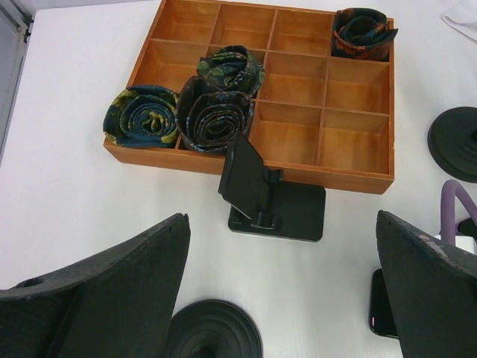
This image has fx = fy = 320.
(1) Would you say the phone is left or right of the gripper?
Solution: Right
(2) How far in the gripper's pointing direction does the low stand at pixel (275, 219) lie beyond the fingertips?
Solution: 4.3in
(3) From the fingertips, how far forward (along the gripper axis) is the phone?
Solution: 1.1in
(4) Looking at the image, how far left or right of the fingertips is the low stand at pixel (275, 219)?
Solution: 0.4in left
